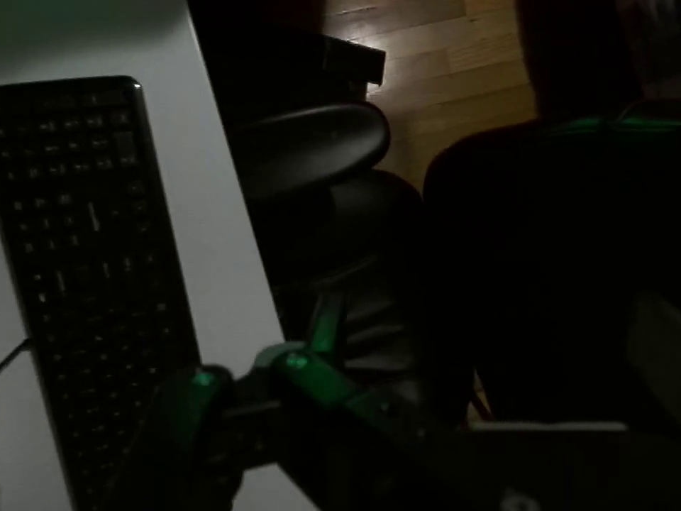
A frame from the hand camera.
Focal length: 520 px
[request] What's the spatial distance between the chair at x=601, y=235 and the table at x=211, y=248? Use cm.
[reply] ~39.1 centimeters
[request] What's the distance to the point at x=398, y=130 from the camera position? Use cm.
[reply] ~132.5 centimeters
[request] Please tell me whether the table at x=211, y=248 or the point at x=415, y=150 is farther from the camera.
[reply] The point at x=415, y=150
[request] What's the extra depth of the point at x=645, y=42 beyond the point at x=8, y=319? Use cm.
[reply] ~46.5 centimeters
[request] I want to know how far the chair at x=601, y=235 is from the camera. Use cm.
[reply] ~49.9 centimeters
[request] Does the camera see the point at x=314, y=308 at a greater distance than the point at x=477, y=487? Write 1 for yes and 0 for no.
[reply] 1
